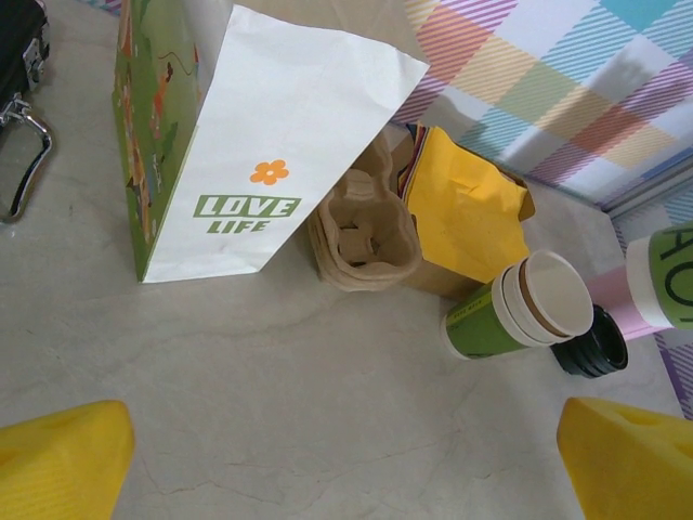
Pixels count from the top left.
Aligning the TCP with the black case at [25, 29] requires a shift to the left.
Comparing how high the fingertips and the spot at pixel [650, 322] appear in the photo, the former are lower.
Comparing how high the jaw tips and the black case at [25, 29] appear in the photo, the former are lower.
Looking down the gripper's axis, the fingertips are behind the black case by 12.8 inches.
